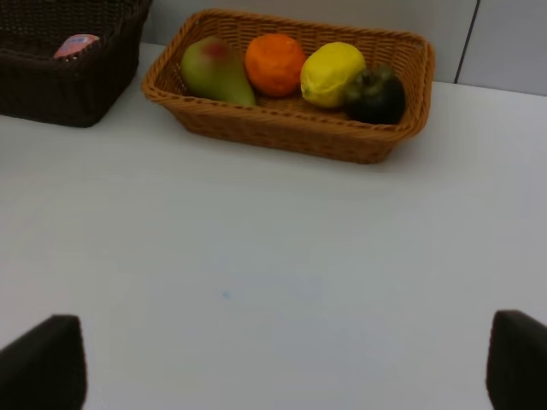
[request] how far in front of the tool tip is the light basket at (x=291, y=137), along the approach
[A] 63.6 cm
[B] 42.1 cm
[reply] B
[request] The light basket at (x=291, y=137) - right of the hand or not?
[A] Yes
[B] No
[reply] A
